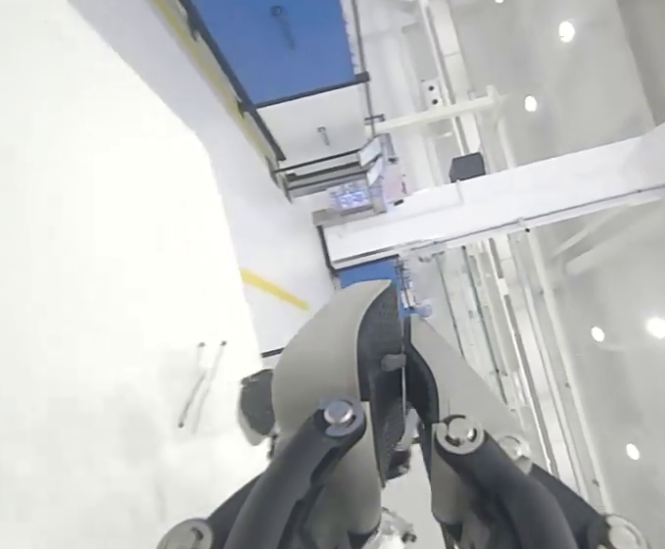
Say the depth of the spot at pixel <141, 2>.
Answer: roughly 187.1 cm
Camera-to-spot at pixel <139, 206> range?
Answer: roughly 51.8 cm
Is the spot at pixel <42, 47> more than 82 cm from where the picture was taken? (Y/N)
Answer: N
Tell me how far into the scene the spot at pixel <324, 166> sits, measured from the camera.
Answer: roughly 383.2 cm
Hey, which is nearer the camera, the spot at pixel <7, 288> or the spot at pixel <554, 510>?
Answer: the spot at pixel <554, 510>
